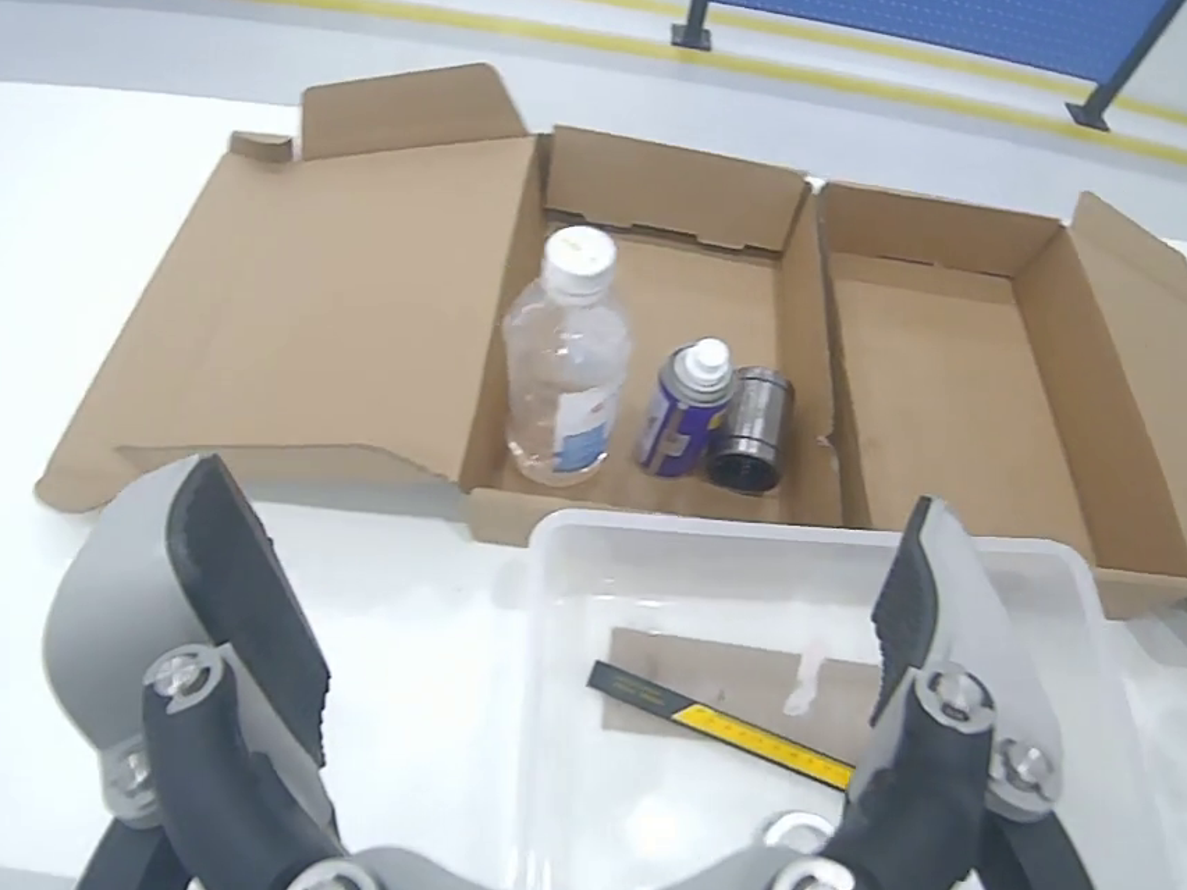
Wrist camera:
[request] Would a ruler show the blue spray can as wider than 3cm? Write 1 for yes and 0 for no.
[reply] 1
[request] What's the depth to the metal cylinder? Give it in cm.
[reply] 42.2
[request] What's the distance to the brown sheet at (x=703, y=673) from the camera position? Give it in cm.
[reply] 39.3
